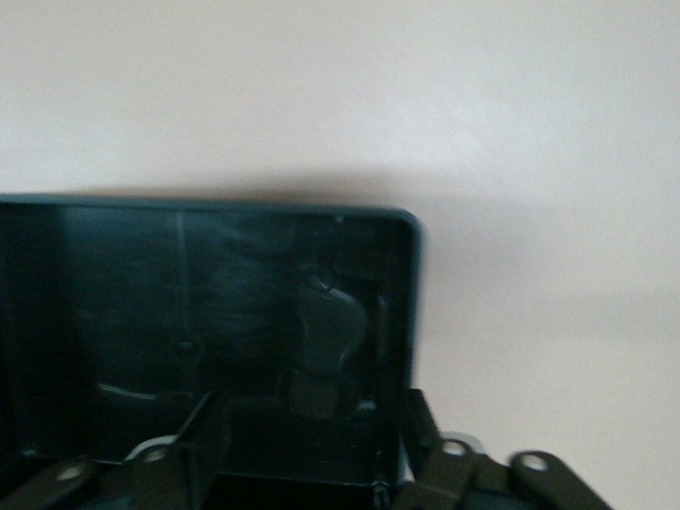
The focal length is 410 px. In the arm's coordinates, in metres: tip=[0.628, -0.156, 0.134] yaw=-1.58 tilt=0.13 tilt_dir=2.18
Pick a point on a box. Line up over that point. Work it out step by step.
Box: at (211, 308)
Where the gripper would land: (342, 315)
Error right in the image ≈ -0.088 m
Error up in the image ≈ 0.003 m
Image right, in the arm's axes = (cos(yaw), sin(yaw)) = (cos(-1.58), sin(-1.58)) = (-0.009, -1.000)
Image up, in the arm's axes = (-sin(yaw), cos(yaw)) = (1.000, -0.009)
Move = error right * image right + error up * image up = -0.088 * (-0.009, -1.000) + 0.003 * (1.000, -0.009) = (0.004, 0.088) m
New position = tip + move = (0.628, -0.156) + (0.004, 0.088) = (0.632, -0.068) m
Distance to move = sqrt(0.004^2 + 0.088^2) = 0.088 m
Lined up before the move (within 0.02 m)? 0.088 >= 0.02, so no
